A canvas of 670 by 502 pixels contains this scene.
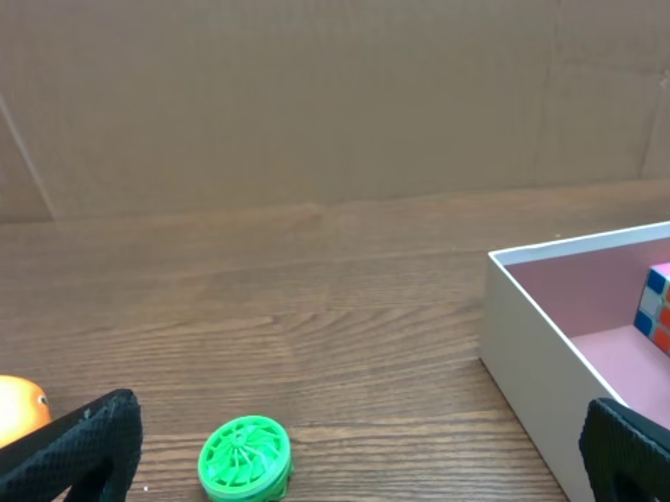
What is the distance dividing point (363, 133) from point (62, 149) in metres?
0.374

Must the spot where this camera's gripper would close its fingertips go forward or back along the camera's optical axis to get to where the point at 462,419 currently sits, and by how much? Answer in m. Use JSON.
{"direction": "forward", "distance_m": 0.191}

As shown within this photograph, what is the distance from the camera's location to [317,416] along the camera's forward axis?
0.988 ft

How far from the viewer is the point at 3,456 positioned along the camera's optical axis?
67 millimetres

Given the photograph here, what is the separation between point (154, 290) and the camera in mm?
456

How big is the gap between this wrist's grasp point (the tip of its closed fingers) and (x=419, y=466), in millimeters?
196

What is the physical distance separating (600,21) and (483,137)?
177mm

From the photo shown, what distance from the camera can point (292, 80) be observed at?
531 millimetres

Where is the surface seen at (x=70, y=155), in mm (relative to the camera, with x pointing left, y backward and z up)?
(329, -584, 119)

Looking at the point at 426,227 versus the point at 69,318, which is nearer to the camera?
the point at 69,318

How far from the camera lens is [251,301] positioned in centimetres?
42.3

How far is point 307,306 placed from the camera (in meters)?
0.410

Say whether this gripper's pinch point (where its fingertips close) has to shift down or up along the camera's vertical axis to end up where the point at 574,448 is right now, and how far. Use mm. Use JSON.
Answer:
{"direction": "down", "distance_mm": 66}

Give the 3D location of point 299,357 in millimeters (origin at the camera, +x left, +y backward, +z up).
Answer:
(27, -353, -83)

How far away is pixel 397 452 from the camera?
27.1 centimetres

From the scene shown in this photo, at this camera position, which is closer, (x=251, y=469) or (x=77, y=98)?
(x=251, y=469)

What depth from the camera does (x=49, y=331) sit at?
413 mm

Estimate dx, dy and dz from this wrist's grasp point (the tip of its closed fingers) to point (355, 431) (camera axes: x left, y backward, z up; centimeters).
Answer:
(-0.8, -19.3, -8.1)

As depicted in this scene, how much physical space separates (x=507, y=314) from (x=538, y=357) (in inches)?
1.43

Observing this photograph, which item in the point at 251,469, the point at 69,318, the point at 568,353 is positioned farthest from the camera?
the point at 69,318

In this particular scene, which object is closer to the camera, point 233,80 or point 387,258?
point 387,258

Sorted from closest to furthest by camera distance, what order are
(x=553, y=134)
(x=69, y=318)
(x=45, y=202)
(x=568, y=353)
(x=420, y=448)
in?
(x=568, y=353) < (x=420, y=448) < (x=69, y=318) < (x=553, y=134) < (x=45, y=202)

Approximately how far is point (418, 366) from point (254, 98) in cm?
37.4

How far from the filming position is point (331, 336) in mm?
371

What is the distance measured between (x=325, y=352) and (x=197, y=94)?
1.174 feet

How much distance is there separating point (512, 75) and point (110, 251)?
512 millimetres

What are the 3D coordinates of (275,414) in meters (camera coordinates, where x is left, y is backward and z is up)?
(0.039, -0.306, -0.110)
